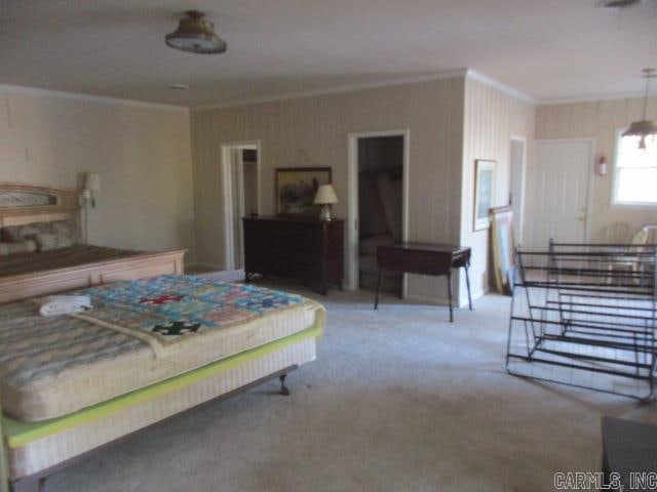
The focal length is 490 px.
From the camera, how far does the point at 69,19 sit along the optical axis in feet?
11.0

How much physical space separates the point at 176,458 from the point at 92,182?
4565mm

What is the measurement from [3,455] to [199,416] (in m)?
1.22

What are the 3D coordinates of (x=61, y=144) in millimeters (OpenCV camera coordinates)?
(-3262, -1246, 5973)

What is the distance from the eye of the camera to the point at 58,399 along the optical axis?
81.8 inches

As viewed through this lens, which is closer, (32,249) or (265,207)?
(32,249)

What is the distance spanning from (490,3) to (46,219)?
5.26 meters

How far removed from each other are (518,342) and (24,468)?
3.55m

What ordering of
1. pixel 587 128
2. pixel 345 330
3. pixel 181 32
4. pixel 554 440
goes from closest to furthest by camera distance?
pixel 554 440, pixel 181 32, pixel 345 330, pixel 587 128

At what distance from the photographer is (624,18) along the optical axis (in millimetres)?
3379

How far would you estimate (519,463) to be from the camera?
2424 millimetres

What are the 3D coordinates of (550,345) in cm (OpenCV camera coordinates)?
(183, 82, 403)

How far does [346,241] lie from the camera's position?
6.01m

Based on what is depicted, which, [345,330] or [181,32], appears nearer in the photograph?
[181,32]

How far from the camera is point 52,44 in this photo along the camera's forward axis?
3930 mm

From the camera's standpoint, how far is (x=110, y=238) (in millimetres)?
6551

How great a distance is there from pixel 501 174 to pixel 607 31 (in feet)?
8.69

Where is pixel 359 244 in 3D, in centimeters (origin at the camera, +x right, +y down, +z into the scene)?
(39, -2, 615)

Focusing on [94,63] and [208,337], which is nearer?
[208,337]

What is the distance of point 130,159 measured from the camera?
22.0ft

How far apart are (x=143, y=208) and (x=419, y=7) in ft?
16.6

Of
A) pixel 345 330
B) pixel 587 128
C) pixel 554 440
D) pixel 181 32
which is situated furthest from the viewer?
pixel 587 128

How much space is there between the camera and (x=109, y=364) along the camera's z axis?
89.3 inches
